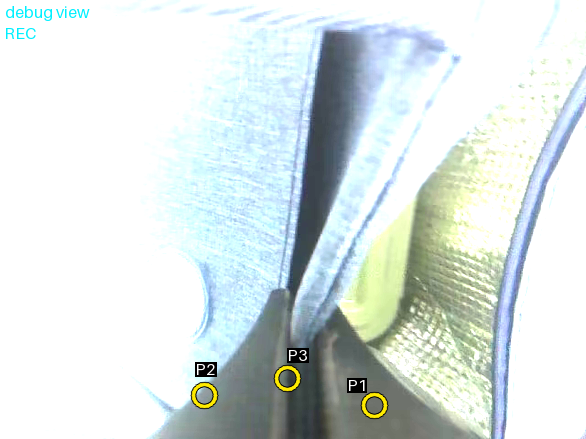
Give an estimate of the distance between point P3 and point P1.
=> 0.018 m
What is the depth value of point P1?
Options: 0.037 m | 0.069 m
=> 0.069 m
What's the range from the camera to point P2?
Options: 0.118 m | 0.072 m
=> 0.072 m
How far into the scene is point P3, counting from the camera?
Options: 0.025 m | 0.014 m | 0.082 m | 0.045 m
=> 0.082 m
